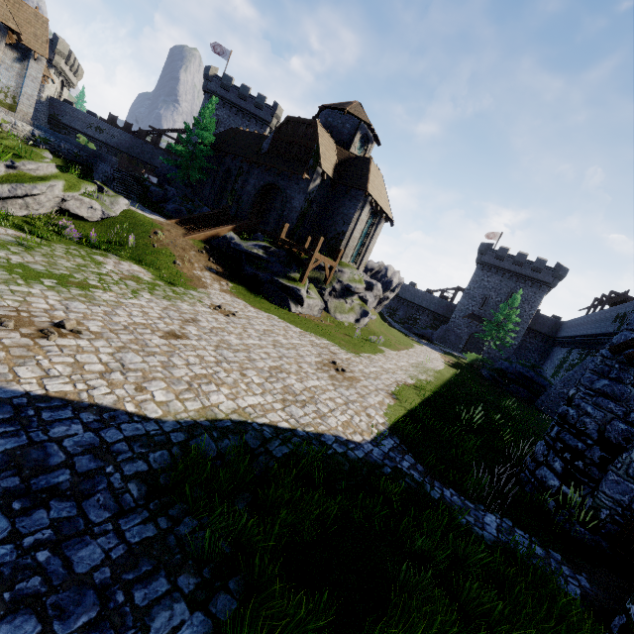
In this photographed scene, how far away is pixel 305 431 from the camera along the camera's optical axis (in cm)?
727

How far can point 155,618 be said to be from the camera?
314cm

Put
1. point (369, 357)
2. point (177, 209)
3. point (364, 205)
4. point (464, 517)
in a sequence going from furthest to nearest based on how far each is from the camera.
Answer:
1. point (364, 205)
2. point (177, 209)
3. point (369, 357)
4. point (464, 517)

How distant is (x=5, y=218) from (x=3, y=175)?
6.62 feet

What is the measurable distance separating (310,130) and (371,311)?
1529 centimetres

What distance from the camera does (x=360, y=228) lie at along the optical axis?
26.2 metres

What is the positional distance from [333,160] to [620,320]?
24.4 meters

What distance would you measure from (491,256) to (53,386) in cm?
5424

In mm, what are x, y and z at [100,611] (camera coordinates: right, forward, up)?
(-2054, 3008, -2796)

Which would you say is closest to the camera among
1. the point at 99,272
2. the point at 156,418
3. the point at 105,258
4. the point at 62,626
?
the point at 62,626

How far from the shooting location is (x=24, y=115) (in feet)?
89.6

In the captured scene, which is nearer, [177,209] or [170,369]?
[170,369]

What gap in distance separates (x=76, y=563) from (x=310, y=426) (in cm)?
488

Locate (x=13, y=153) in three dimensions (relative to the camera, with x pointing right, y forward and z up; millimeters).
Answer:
(-13604, 14203, 7346)

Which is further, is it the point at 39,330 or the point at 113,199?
the point at 113,199

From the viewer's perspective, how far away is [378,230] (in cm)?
2919

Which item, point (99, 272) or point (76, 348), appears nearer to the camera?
point (76, 348)

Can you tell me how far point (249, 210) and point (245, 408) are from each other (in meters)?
22.5

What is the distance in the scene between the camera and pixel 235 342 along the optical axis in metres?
10.4

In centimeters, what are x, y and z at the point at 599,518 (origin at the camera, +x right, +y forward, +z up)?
(686, 768, -489)

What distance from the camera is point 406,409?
11.6m

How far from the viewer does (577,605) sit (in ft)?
17.2

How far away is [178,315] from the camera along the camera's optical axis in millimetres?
10562
